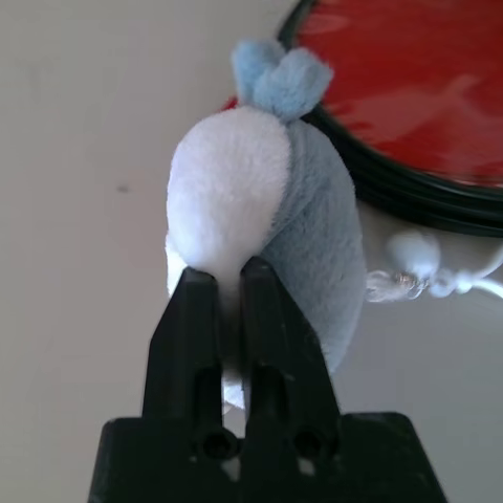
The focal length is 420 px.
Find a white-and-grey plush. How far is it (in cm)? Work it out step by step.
Pixel: (261, 186)
Endpoints: (168, 203), (355, 208)
Span in pixels = √((355 - 168)² + (208 - 203)²) = 187 px
True span ≈ 5.8 cm
Distance = focal length × true span / span in pixels = 420 × 5.8 / 187 = 13.0 cm
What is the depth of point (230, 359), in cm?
10.9
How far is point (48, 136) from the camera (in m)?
0.22
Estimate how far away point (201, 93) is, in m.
0.22
